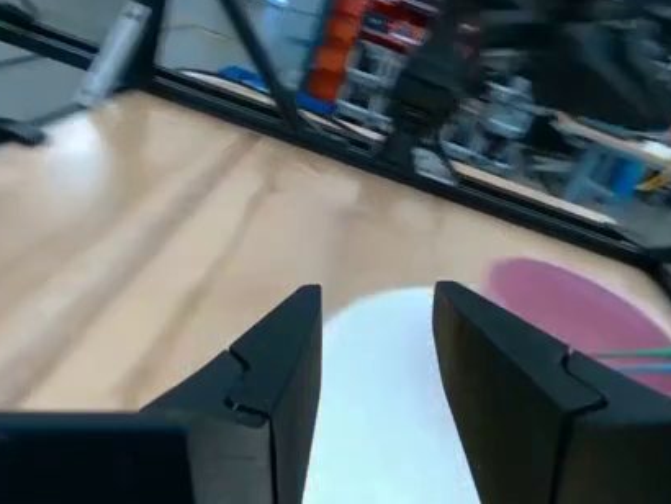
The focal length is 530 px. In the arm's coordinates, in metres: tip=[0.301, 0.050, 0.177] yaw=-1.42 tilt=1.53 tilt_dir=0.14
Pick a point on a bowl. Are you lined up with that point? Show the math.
Bowl: pixel (585, 305)
Spot straight below the gripper: below the image
Offset right in the image ~ 0.245 m
Offset up in the image ~ 0.275 m
Image right, in the arm's axes = (cos(yaw), sin(yaw)) = (cos(-1.42), sin(-1.42)) = (0.150, -0.989)
Image up, in the arm's axes = (-sin(yaw), cos(yaw)) = (0.989, 0.150)
Move = offset right * image right + offset up * image up = 0.245 * (0.150, -0.989) + 0.275 * (0.989, 0.150) = (0.309, -0.201) m
New position = tip + move = (0.301, 0.050) + (0.309, -0.201) = (0.610, -0.151) m
Length of the move = sqrt(0.309**2 + (-0.201)**2) = 0.369 m
Lined up (within 0.02 m)? 0.369 >= 0.02, so no
